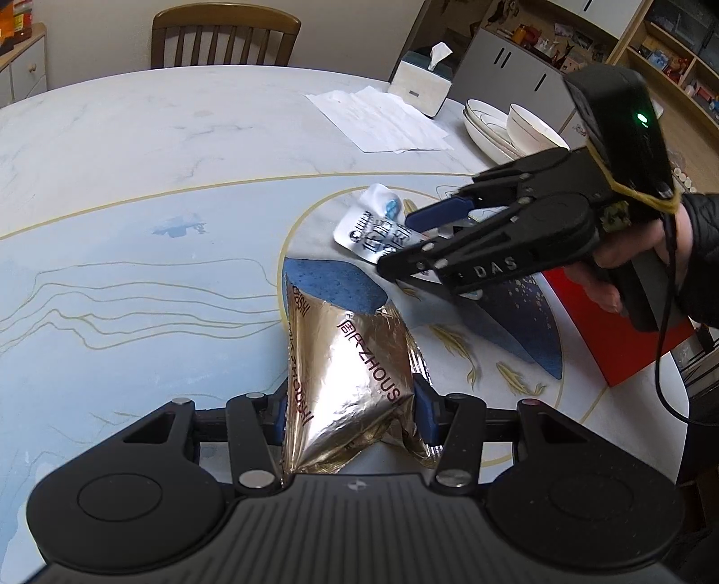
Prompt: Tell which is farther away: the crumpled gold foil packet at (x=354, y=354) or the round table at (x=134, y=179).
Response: round table

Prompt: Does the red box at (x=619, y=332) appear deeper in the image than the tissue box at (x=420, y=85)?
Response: no

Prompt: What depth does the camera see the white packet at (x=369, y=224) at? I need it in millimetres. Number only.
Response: 238

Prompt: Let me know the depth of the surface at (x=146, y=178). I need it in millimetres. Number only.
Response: 216

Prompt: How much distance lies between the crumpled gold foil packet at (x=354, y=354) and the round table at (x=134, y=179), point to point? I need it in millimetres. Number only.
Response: 226

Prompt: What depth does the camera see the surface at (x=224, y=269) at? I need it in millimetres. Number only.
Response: 195

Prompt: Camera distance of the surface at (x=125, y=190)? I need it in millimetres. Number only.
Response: 203

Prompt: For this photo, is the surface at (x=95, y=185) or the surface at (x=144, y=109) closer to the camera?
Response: surface at (x=95, y=185)

